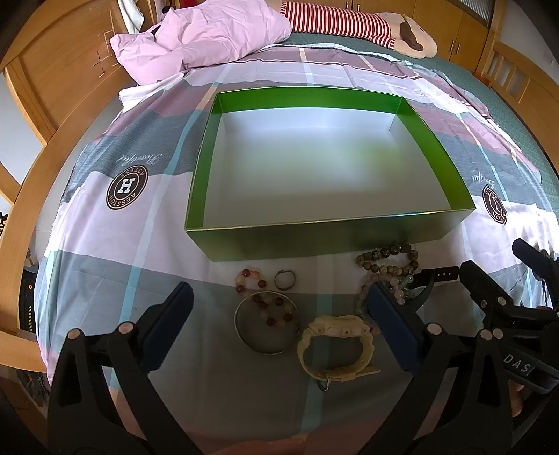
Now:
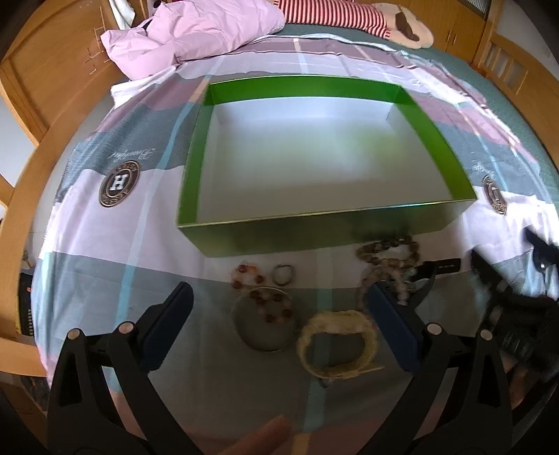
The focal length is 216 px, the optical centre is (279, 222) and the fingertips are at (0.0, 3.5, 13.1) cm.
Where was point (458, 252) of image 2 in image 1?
[456, 260]
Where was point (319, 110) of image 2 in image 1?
[323, 121]
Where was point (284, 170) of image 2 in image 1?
[289, 179]
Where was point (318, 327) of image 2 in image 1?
[318, 330]
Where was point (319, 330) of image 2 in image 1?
[319, 333]
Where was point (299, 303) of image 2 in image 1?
[300, 308]
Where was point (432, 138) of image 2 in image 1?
[433, 148]
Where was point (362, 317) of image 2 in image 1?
[360, 322]
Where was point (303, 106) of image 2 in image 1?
[307, 117]
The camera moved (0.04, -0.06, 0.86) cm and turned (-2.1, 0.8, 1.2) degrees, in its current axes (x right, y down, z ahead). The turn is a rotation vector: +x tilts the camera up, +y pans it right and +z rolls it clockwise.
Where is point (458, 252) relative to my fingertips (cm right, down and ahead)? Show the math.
Match in image 1: (456, 260)
Lens distortion: too large to triangulate
Depth by eye ≈ 19.8 cm
Right of the camera ≈ 22.4 cm
Down from the camera ≈ 3.7 cm
From the fingertips = (right, down, depth) - fingertips = (22.4, 3.7, 19.8) - (0.0, 3.5, 13.1) = (22.4, 0.2, 6.7) cm
Between the fingers? no
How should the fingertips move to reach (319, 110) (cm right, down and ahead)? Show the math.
Match in image 1: (323, 121)
Lens distortion: too large to triangulate
Depth by eye ≈ 28.2 cm
Right of the camera ≈ 5.9 cm
Down from the camera ≈ -16.4 cm
From the fingertips = (right, down, depth) - fingertips = (5.9, -16.4, 28.2) - (0.0, 3.5, 13.1) = (5.9, -19.9, 15.1) cm
Between the fingers? no
